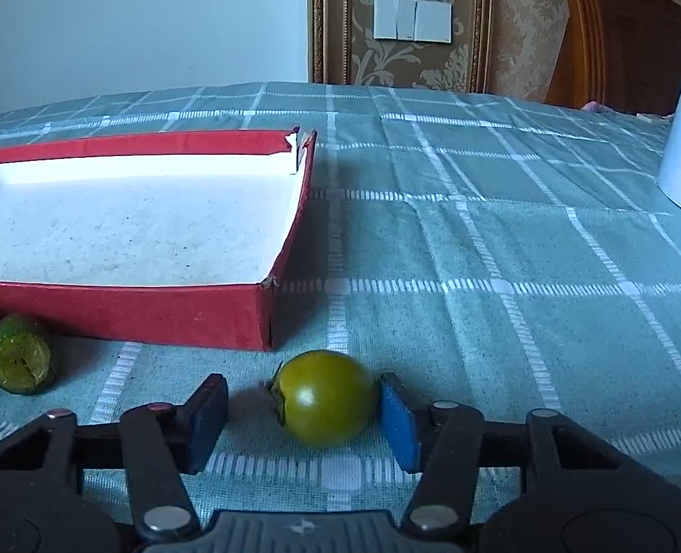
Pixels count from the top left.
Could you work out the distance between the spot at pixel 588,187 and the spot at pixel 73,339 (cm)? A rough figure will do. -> 40 centimetres
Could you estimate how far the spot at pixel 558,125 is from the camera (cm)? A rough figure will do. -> 52 centimetres
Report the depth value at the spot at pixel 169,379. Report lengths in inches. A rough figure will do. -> 7 inches
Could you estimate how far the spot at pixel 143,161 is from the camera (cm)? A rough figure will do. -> 32 centimetres
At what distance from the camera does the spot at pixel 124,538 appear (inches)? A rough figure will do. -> 2 inches
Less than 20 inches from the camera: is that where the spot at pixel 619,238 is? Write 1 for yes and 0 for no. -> 1
